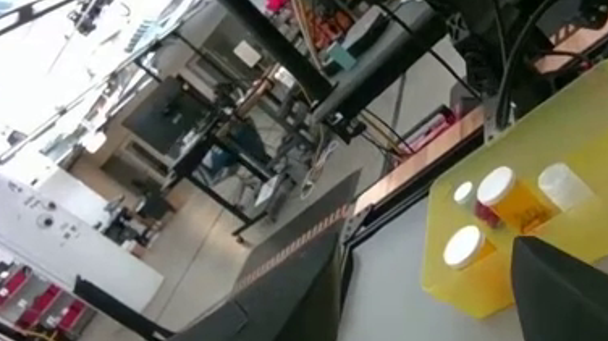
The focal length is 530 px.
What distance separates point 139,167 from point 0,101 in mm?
1270

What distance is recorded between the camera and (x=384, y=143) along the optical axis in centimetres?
135.4

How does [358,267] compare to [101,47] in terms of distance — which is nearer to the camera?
[358,267]

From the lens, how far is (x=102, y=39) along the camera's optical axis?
5.163m

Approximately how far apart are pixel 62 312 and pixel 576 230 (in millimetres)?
5399

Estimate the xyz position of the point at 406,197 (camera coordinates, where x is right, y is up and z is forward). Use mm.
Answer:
(162, -43, 807)

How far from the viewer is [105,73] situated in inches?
205.68

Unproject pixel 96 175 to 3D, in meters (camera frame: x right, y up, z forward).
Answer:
(-1.955, -0.045, 5.345)

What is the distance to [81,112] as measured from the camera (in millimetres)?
5215

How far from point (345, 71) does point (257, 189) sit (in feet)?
12.269

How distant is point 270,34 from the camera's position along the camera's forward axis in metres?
1.065

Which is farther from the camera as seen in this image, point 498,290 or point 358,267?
point 358,267

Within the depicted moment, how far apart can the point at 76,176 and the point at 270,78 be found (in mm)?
2088

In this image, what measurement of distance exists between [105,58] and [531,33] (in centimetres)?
512.2

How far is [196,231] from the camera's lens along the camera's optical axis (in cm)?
545.1

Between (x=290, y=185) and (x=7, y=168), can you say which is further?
(x=7, y=168)

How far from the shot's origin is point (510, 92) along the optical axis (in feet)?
2.082

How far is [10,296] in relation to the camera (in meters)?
4.934

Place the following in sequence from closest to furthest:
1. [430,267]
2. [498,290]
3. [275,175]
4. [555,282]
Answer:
[555,282], [498,290], [430,267], [275,175]

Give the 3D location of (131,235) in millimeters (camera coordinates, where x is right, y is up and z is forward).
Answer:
(-1646, -630, 5404)

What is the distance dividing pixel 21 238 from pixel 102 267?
711 millimetres

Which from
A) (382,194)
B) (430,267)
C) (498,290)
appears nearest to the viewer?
(498,290)

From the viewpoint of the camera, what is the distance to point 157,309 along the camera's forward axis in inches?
208.72
